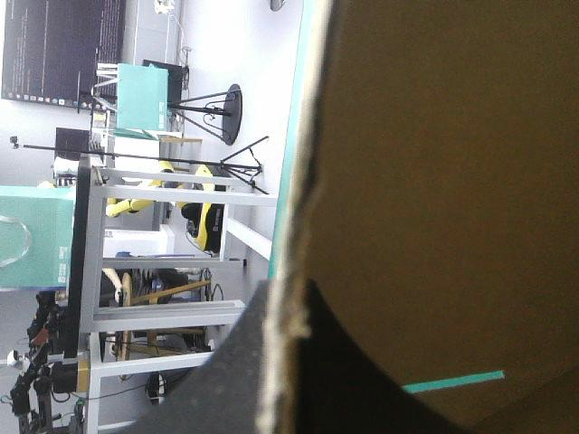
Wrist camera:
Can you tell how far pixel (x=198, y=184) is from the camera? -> I'd estimate 3.2 metres.
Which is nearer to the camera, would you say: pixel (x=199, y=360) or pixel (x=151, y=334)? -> Going with pixel (x=199, y=360).
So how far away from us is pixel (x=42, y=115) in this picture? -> The depth is 5.1 metres.
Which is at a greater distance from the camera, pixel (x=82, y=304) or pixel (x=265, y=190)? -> Pixel (x=265, y=190) lies farther out.
